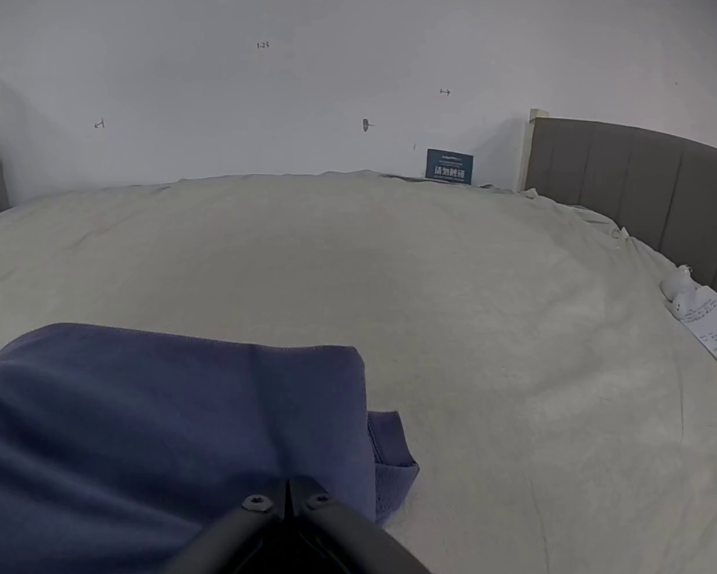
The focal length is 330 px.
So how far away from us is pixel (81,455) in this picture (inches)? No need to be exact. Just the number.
3

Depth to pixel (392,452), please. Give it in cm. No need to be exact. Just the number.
13

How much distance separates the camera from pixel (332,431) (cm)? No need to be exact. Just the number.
11

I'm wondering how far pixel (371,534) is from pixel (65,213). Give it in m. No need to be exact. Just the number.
0.87

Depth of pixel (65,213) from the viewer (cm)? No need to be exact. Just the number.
55

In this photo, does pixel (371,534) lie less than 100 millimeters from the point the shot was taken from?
Yes

